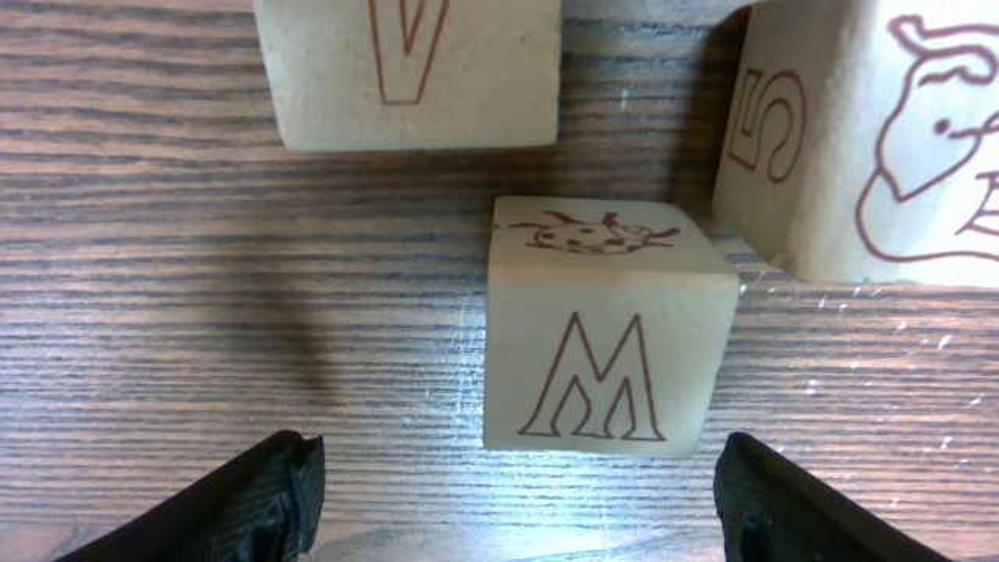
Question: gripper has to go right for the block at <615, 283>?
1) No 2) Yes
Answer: 2

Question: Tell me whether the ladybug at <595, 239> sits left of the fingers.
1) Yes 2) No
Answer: 2

